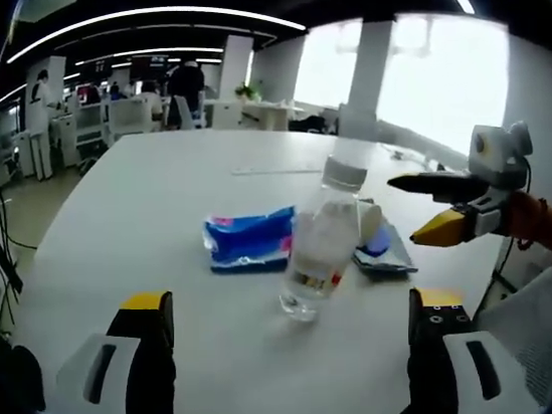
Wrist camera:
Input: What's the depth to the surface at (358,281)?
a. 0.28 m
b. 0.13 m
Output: a. 0.28 m
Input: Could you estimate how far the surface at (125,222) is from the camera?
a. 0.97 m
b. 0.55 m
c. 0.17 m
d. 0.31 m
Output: d. 0.31 m
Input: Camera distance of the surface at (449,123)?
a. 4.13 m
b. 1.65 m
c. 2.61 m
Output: b. 1.65 m
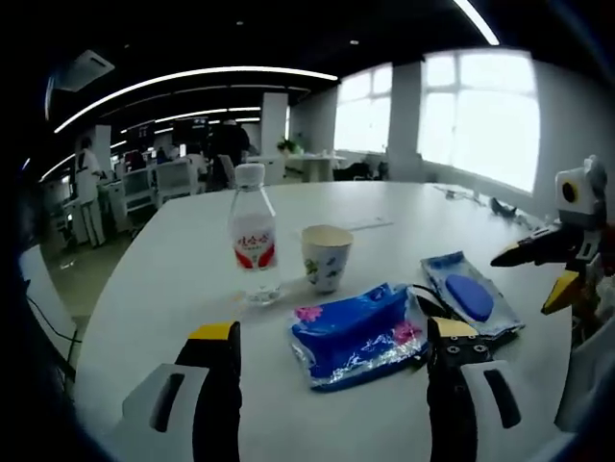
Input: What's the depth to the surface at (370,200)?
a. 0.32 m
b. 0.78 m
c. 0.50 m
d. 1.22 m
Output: b. 0.78 m
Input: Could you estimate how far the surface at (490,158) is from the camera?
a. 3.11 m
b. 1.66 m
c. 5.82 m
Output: b. 1.66 m
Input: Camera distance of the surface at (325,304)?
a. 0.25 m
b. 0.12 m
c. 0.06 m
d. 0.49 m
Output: a. 0.25 m
